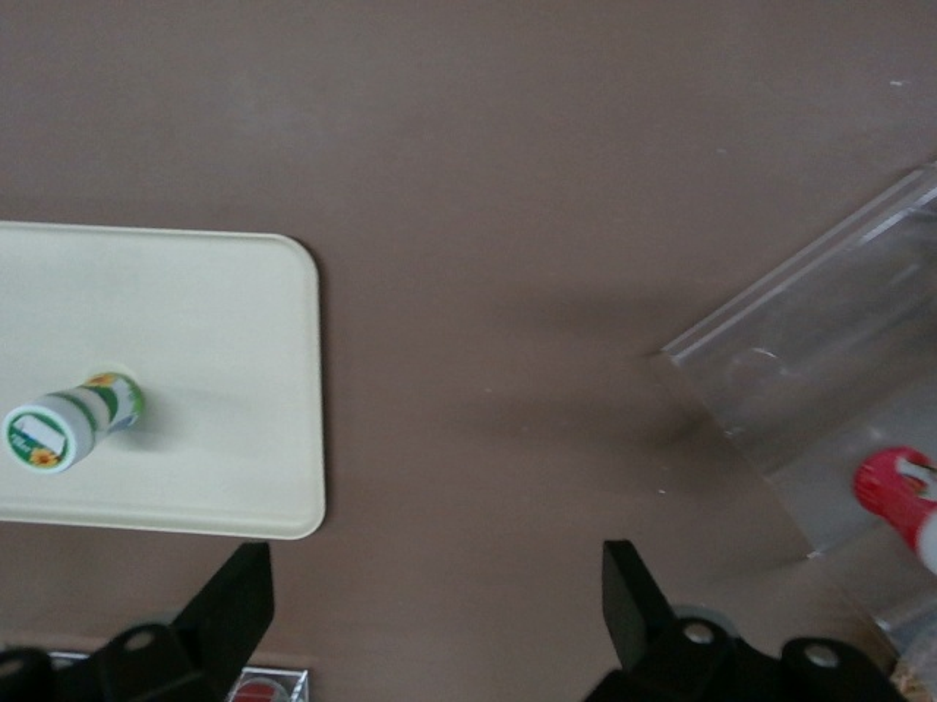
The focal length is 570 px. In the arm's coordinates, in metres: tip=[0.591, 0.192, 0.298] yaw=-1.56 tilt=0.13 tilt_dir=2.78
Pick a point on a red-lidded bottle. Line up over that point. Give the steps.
Red-lidded bottle: at (899, 490)
Where the gripper would land: (483, 322)
Error right in the picture ≈ 0.295 m
Error up in the picture ≈ -0.111 m
Picture right, in the arm's axes = (cos(yaw), sin(yaw)) = (cos(-1.56), sin(-1.56)) = (0.011, -1.000)
Picture up, in the arm's axes = (-sin(yaw), cos(yaw)) = (1.000, 0.011)
Move = error right · picture right + error up · picture up = 0.295 · (0.011, -1.000) + (-0.111) · (1.000, 0.011) = (-0.108, -0.296) m
Goal = tip + move = (0.591, 0.192) + (-0.108, -0.296) = (0.483, -0.104) m
Distance to move = √((-0.108)² + (-0.296)²) = 0.315 m
Lined up to begin with (within 0.02 m)? 0.315 ≥ 0.02, so no
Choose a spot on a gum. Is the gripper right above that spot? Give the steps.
Gum: at (66, 426)
Where the gripper would land: (483, 322)
Error right in the picture ≈ -0.294 m
Error up in the picture ≈ -0.054 m
Picture right, in the arm's axes = (cos(yaw), sin(yaw)) = (cos(-1.56), sin(-1.56)) = (0.011, -1.000)
Picture up, in the arm's axes = (-sin(yaw), cos(yaw)) = (1.000, 0.011)
Move = error right · picture right + error up · picture up = -0.294 · (0.011, -1.000) + (-0.054) · (1.000, 0.011) = (-0.057, 0.293) m
Goal = tip + move = (0.591, 0.192) + (-0.057, 0.293) = (0.534, 0.485) m
Distance to move = √((-0.057)² + 0.293²) = 0.298 m
Lined up (within 0.02 m)? 0.298 ≥ 0.02, so no
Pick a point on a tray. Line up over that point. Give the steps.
Tray: at (220, 322)
Where the gripper would land: (483, 322)
Error right in the picture ≈ -0.213 m
Error up in the picture ≈ 0.003 m
Picture right, in the arm's axes = (cos(yaw), sin(yaw)) = (cos(-1.56), sin(-1.56)) = (0.011, -1.000)
Picture up, in the arm's axes = (-sin(yaw), cos(yaw)) = (1.000, 0.011)
Move = error right · picture right + error up · picture up = -0.213 · (0.011, -1.000) + 0.003 · (1.000, 0.011) = (0.001, 0.213) m
Goal = tip + move = (0.591, 0.192) + (0.001, 0.213) = (0.592, 0.405) m
Distance to move = √(0.001² + 0.213²) = 0.213 m
Lined up to begin with (within 0.02 m)? 0.213 ≥ 0.02, so no
